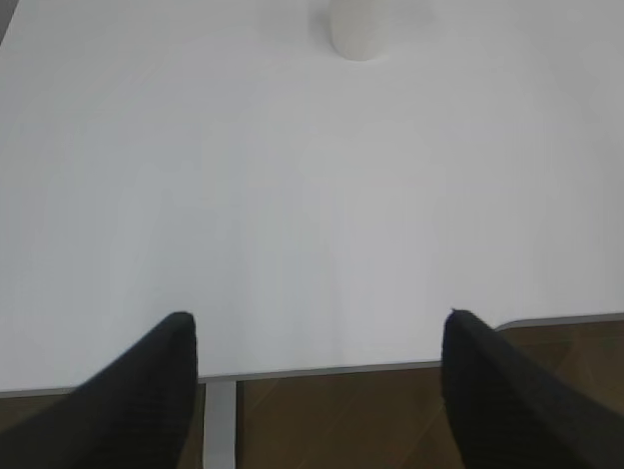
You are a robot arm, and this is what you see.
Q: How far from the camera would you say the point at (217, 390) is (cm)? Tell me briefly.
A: It's about 102.5 centimeters away.
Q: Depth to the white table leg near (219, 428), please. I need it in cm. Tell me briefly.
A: That's 103.8 centimeters.
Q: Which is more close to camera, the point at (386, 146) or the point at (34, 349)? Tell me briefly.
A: The closer one is the point at (34, 349).
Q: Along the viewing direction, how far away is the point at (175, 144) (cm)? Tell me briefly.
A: I'd estimate 44.5 centimeters.
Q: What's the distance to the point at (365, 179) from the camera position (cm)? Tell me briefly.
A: The depth is 42.2 centimeters.
